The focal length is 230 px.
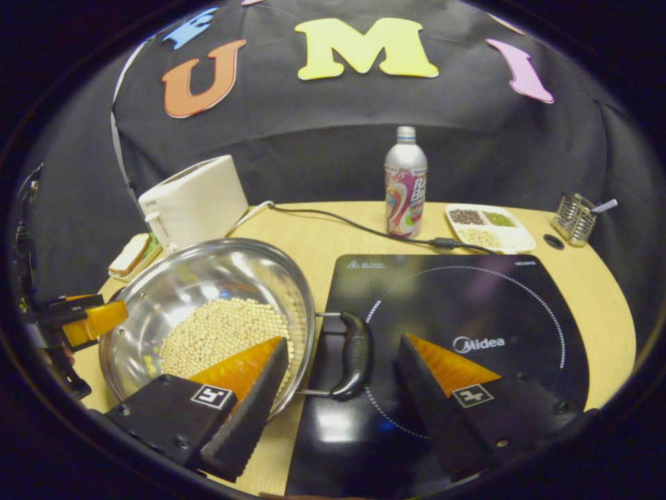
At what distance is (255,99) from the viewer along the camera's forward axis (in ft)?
1.42

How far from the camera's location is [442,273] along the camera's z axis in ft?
0.72

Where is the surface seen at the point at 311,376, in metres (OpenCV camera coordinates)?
(-0.018, 0.113, 0.149)

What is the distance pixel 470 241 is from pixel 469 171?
0.33 m

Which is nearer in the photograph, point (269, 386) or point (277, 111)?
point (269, 386)

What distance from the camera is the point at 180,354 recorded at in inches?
7.31

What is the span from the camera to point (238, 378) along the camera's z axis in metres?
0.09

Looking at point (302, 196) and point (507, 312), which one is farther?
point (302, 196)

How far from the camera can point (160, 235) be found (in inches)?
12.51

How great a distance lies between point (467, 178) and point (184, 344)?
72.6 centimetres

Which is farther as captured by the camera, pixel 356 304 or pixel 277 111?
pixel 277 111

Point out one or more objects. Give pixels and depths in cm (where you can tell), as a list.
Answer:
- divided dish (488,226): 33.7 cm
- wire utensil holder (574,217)
- pot (207,271): 26.0 cm
- power cable (345,222)
- bottle (405,184): 30.2 cm
- black induction cooktop (470,312): 17.3 cm

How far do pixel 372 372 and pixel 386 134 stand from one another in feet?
1.86

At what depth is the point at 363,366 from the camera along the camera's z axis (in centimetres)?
13.0

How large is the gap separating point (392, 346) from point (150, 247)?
541mm

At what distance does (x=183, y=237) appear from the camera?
0.34 meters

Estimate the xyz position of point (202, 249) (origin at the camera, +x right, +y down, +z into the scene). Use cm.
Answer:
(-17.2, -0.2, 25.8)

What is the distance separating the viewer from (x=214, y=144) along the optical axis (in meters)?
0.49
